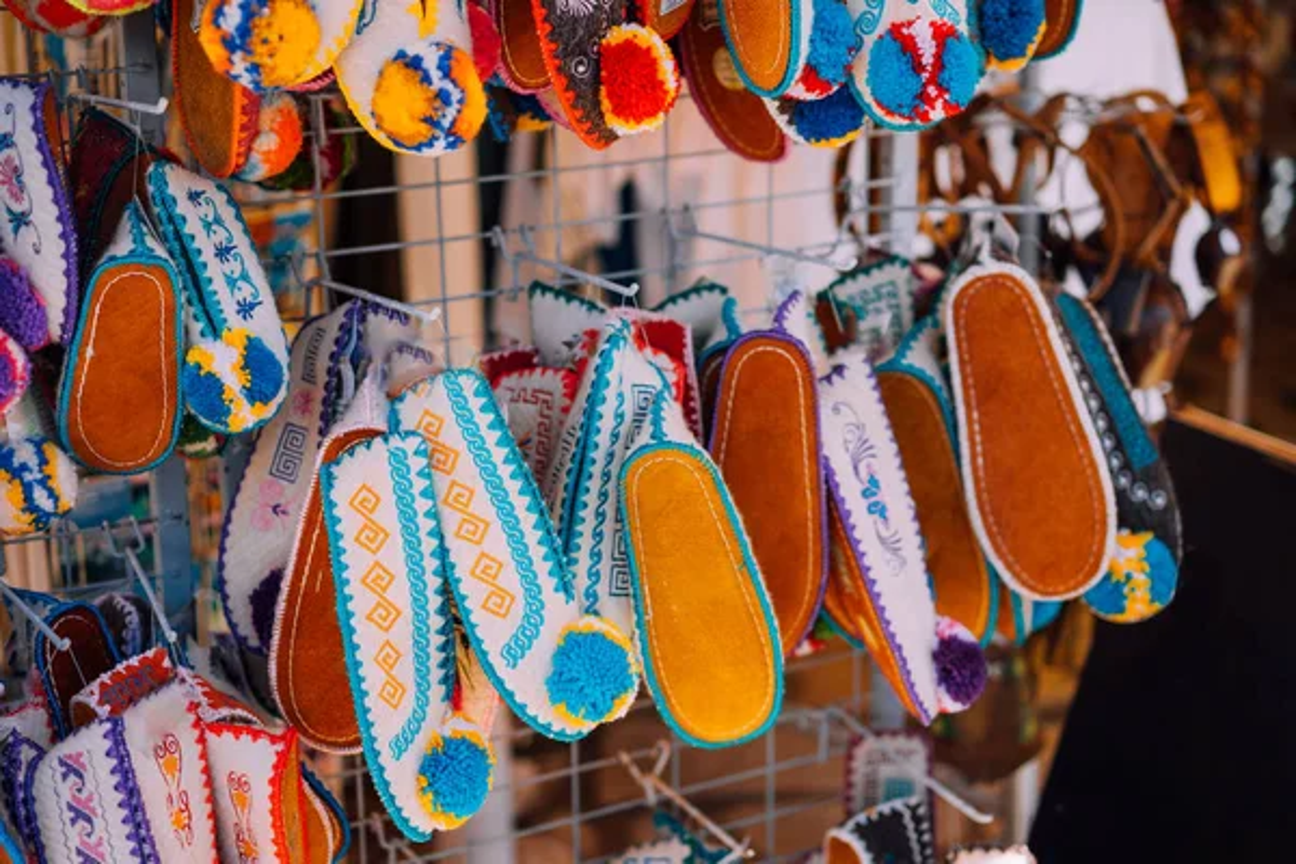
[request] Find the distance between the felt slipper located at (402, 636) and the camera.
[reply] About 1.38 m
[request] How far back from the lens is the multicolored pom pom located at (592, 672)?
[reply] About 1.38 m
[request] what is distance between the point at (361, 549) and the felt slipper located at (402, 636)
[reply] About 0.06 m
